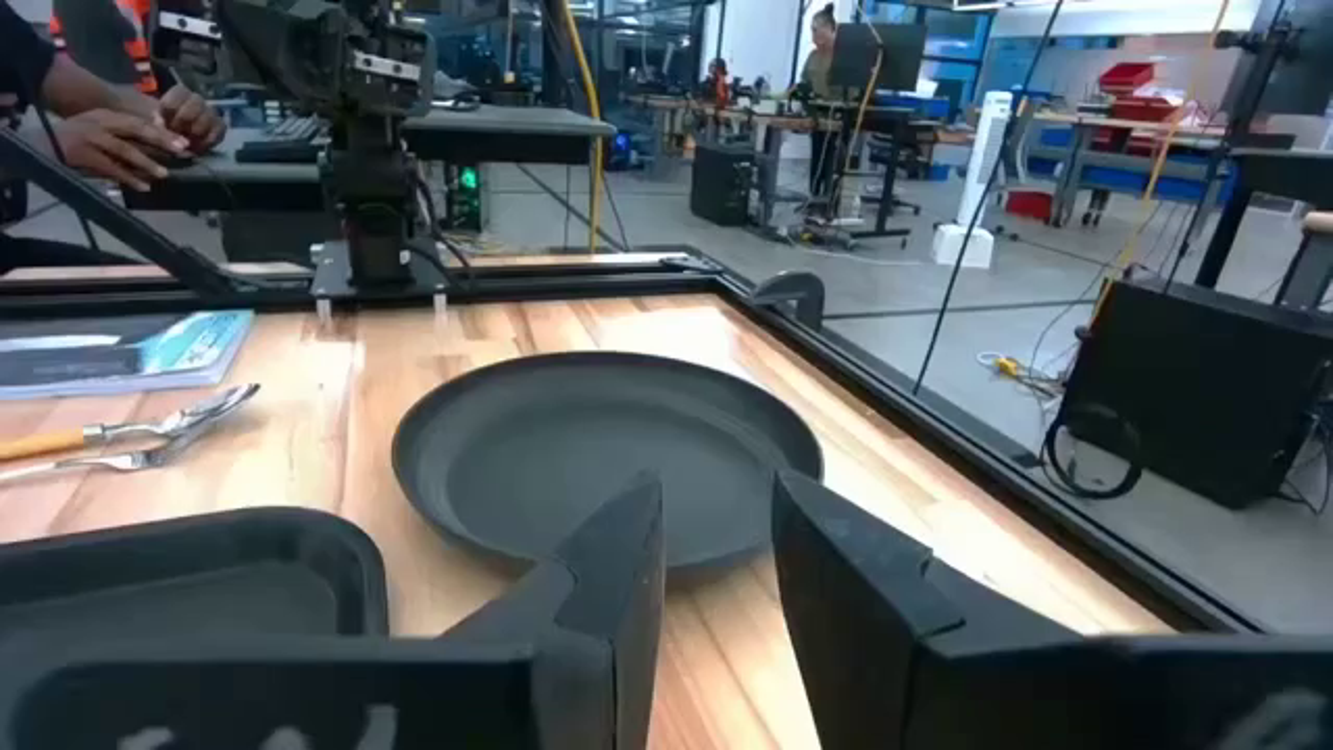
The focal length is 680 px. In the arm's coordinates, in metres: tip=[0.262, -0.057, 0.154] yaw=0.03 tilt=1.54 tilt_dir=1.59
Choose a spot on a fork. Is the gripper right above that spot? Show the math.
Fork: at (128, 461)
Going straight down, the gripper lands: below the picture
Error right in the picture ≈ -0.317 m
Error up in the picture ≈ 0.259 m
Picture right, in the arm's axes = (cos(yaw), sin(yaw)) = (cos(0.03), sin(0.03)) = (1.000, 0.030)
Picture up, in the arm's axes = (-sin(yaw), cos(yaw)) = (-0.030, 1.000)
Move = error right × picture right + error up × picture up = -0.317 × (1.000, 0.030) + 0.259 × (-0.030, 1.000) = (-0.325, 0.249) m
Goal = tip + move = (0.262, -0.057) + (-0.325, 0.249) = (-0.063, 0.192) m
Distance to move = √((-0.325)² + 0.249²) = 0.409 m
Lined up (within 0.02 m)? 0.409 ≥ 0.02, so no
